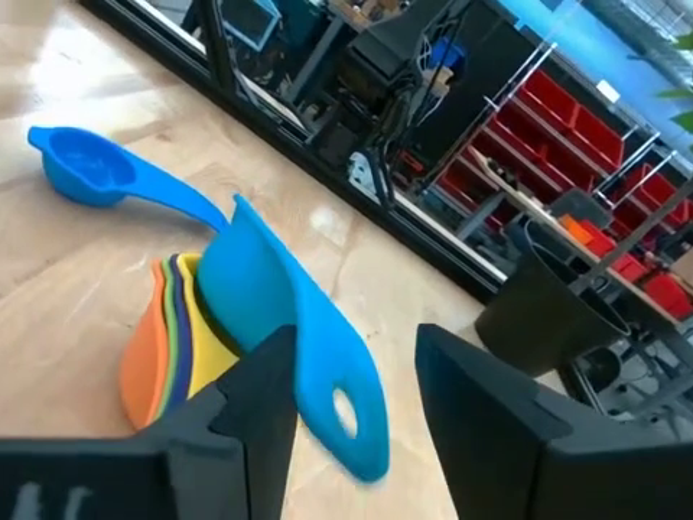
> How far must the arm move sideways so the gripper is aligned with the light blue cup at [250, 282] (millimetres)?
Estimate: 29 mm to the left.
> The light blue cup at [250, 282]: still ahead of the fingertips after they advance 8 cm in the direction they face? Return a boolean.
false
